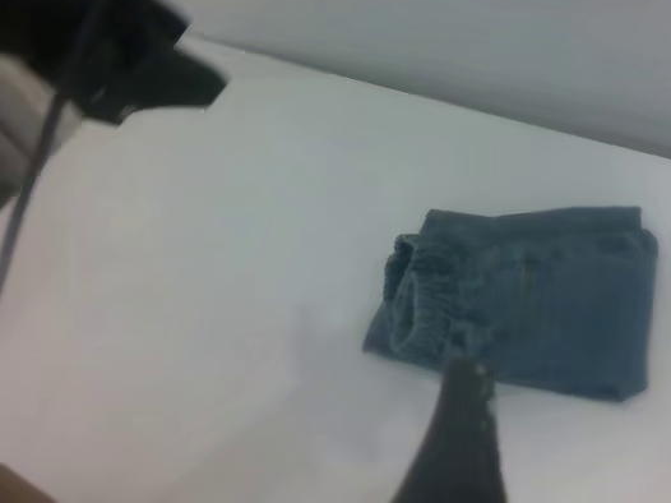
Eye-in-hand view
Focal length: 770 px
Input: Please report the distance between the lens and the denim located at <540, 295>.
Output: 71.5 centimetres
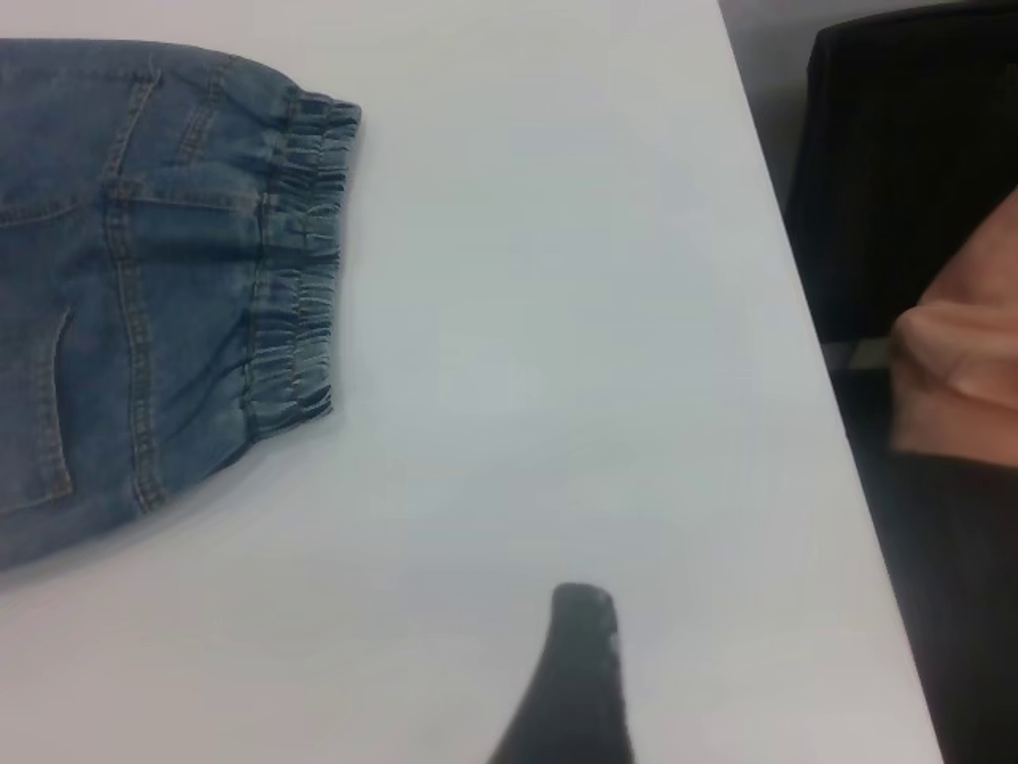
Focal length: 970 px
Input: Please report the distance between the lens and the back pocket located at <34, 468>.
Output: 44.4 centimetres
